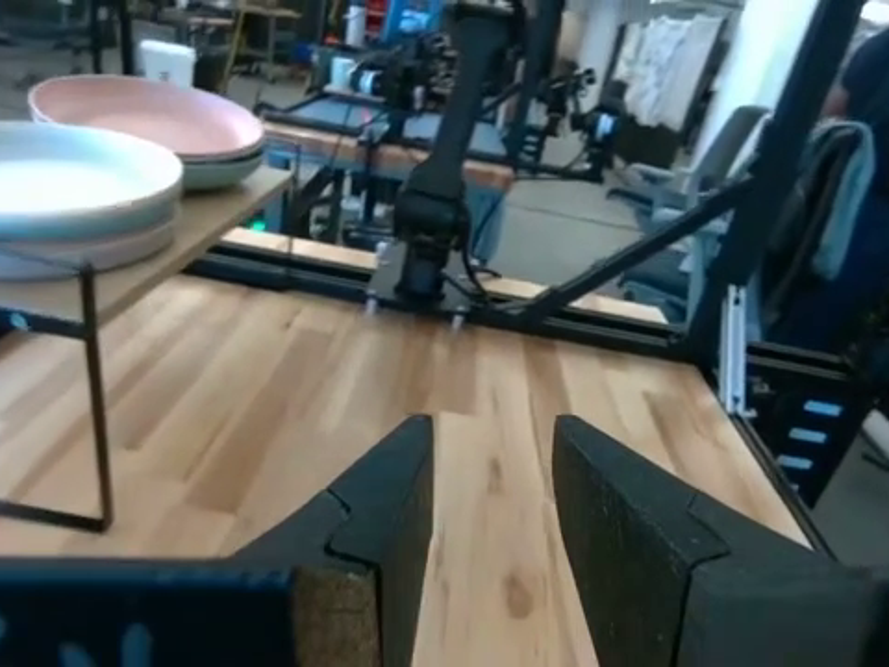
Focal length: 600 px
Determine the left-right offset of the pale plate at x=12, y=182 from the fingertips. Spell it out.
left by twelve inches
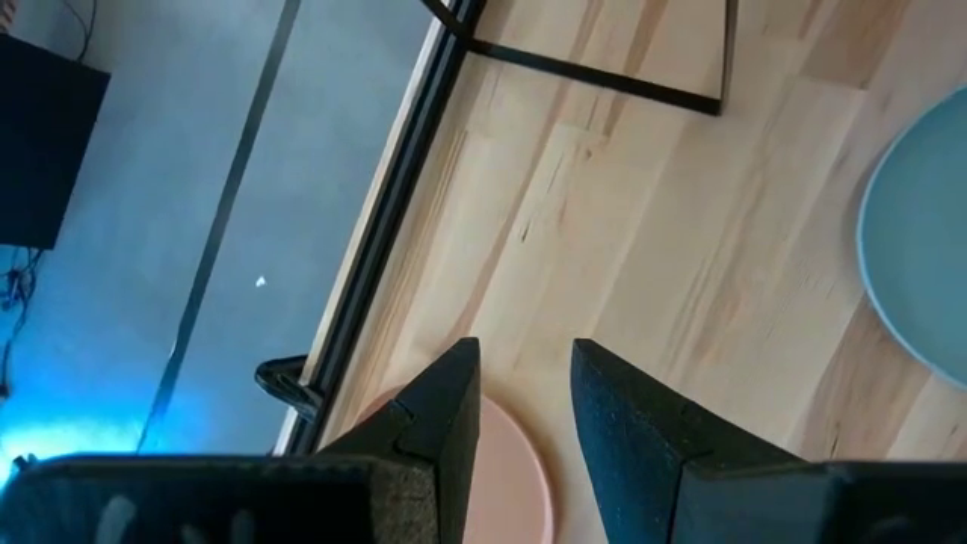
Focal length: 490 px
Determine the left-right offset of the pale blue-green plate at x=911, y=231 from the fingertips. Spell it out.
right by nine inches
